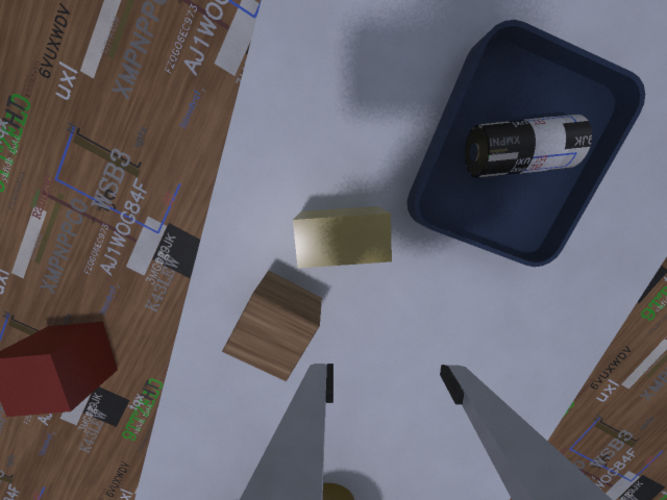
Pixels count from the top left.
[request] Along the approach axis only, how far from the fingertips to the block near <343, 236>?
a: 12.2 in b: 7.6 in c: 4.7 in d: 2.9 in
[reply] d
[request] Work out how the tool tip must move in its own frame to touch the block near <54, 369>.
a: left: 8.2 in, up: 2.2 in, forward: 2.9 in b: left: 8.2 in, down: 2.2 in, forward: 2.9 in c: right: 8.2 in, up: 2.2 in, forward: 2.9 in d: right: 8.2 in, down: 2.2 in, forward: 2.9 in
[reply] b
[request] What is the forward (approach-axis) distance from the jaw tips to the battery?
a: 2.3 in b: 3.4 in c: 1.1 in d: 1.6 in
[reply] b
